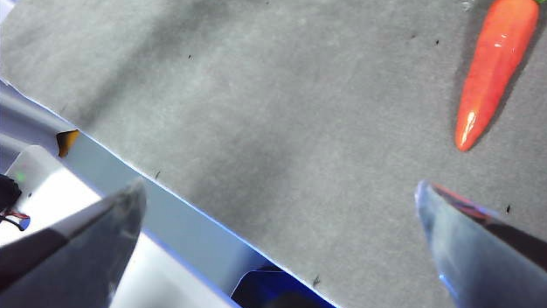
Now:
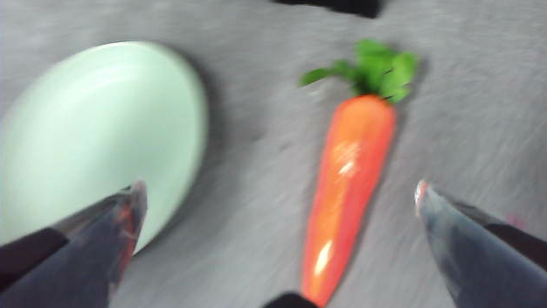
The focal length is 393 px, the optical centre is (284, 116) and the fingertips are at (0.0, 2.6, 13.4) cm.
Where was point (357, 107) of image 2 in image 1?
[510, 1]
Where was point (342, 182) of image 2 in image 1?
[493, 56]
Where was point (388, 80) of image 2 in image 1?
out of view
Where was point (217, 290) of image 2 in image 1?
[381, 135]
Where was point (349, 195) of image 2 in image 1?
[498, 67]
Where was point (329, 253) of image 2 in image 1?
[478, 109]
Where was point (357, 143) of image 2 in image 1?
[508, 28]
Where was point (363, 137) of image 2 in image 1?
[514, 24]
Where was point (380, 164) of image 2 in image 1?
[525, 48]
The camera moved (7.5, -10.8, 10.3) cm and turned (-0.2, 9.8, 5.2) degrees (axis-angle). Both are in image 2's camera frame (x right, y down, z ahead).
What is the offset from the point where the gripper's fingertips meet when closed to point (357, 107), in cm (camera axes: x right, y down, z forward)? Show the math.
Match in image 1: (510, 1)
Lens distortion: small
With the camera's turn undone = (510, 1) rotated by (0.2, -9.8, -5.2) degrees = (418, -7)
Shift in y = -7 - 107 = -114 px
Pixels from centre = -7 - 116 = -123 px
Depth = (focal length × move down - pixels from centre × move ahead) / shift = (393 × (-10.8) - (-123) × 10.3) / (-114) = (-4244.4 - (-1266.9)) / (-114) = -2977.5 / (-114) = 26.1 cm
Right of the camera = (x - centre x) × depth / focal length = (357 - 284) × 26.1 / 393 = 4.8 cm
Down from the camera = (y - centre y) × depth / focal length = (107 - 116) × 26.1 / 393 = -0.6 cm
Offset = (right, down, depth) - fingertips = (4.8, -0.6, 26.1) - (0.0, 2.6, 13.4) = (4.8, -3.2, 12.7) cm
If I closed now, would that point be between the fingertips? no
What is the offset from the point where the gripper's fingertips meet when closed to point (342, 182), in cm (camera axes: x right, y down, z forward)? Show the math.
Match in image 1: (493, 56)
Lens distortion: small
With the camera's turn undone = (493, 56) rotated by (0.2, -9.8, -5.2) degrees = (408, 44)
Shift in y = 44 - 182 = -138 px
Pixels from centre = 44 - 116 = -72 px
Depth = (focal length × move down - pixels from centre × move ahead) / shift = (393 × (-10.8) - (-72) × 10.3) / (-138) = (-4244.4 - (-741.6)) / (-138) = -3502.8 / (-138) = 25.4 cm
Right of the camera = (x - centre x) × depth / focal length = (342 - 284) × 25.4 / 393 = 3.7 cm
Down from the camera = (y - centre y) × depth / focal length = (182 - 116) × 25.4 / 393 = 4.3 cm
Offset = (right, down, depth) - fingertips = (3.7, 4.3, 25.4) - (0.0, 2.6, 13.4) = (3.7, 1.7, 12.0) cm
If I closed now, would that point be between the fingertips? no
